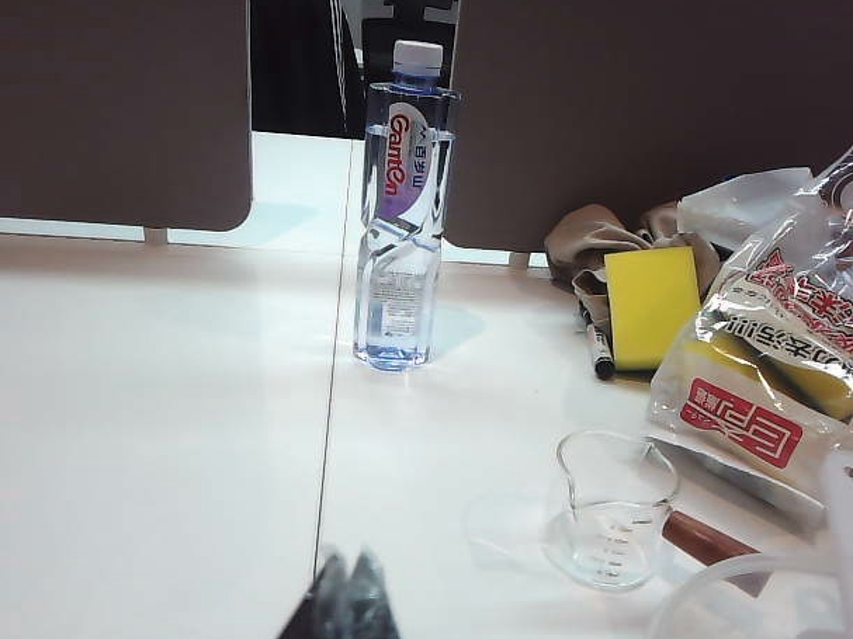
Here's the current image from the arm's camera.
For a loop over y counting down from height-1 in top-left-origin pixel coordinates, which is reached first, the bottle at pixel <411, 113> or the cup at pixel <617, 481>?
Answer:
the cup
In image pixels, stepping by dx = x of the bottle at pixel <411, 113> minus x of the cup at pixel <617, 481> moves you which way, right or left?
Answer:
left
Would a left-to-right scan of this photo reach the cup at pixel <617, 481> before the bottle at pixel <411, 113>?
Answer:
no
